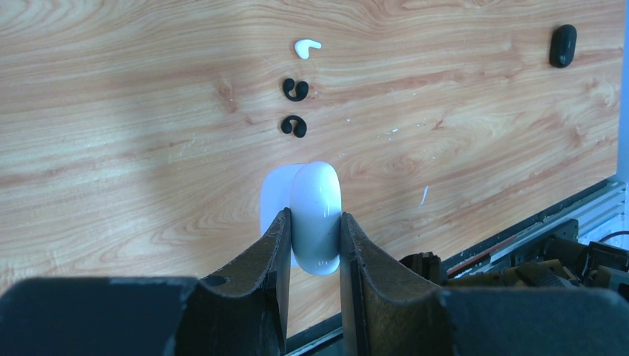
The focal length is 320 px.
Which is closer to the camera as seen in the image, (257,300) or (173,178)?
(257,300)

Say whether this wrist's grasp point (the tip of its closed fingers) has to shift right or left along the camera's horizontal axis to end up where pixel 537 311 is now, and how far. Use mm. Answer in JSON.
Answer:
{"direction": "right", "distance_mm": 24}

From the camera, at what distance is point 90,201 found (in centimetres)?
27.4

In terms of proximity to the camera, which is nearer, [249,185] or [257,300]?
[257,300]

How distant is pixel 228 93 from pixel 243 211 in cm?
12.0

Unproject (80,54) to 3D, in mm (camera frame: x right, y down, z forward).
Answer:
(-194, -102, 256)

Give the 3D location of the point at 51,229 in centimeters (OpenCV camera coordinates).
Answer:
(-22.4, 4.0, 26.5)

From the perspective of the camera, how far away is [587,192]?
660 millimetres

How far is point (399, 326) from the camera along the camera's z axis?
1.93 inches

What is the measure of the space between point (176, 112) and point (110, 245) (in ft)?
0.44

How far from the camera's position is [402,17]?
0.39 metres

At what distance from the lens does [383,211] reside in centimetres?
41.8

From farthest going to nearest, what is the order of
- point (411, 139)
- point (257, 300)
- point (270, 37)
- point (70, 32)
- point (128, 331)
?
point (411, 139)
point (270, 37)
point (70, 32)
point (257, 300)
point (128, 331)

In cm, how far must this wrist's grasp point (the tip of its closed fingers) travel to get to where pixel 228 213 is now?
20.3

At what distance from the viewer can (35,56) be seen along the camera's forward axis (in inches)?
9.61

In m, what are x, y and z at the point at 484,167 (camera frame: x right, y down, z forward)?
(0.255, -0.020, 0.495)

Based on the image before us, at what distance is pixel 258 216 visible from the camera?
0.35 meters

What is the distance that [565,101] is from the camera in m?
0.57

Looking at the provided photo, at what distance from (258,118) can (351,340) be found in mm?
263

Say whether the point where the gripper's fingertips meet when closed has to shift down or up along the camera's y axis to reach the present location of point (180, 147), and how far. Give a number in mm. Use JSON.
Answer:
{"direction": "up", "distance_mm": 48}

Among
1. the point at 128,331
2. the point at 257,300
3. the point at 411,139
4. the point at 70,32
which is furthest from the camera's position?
the point at 411,139

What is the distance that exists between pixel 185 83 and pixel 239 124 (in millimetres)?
61

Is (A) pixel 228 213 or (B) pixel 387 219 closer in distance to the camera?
(A) pixel 228 213

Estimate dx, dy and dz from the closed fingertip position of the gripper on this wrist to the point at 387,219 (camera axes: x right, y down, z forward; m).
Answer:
(0.090, 0.034, 0.275)

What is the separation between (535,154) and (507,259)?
190 mm

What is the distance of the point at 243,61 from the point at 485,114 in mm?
363

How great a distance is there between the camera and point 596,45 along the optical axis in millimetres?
584
